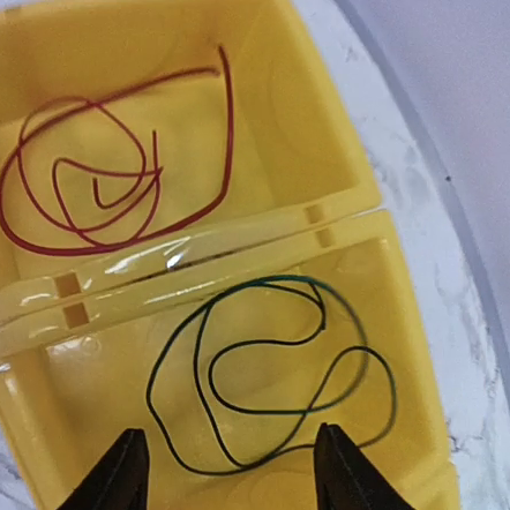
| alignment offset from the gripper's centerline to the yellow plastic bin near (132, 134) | left by 5.3 cm / up by 5.2 cm |
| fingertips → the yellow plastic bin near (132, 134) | 16.7 cm |
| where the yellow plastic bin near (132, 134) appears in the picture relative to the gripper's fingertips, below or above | above |
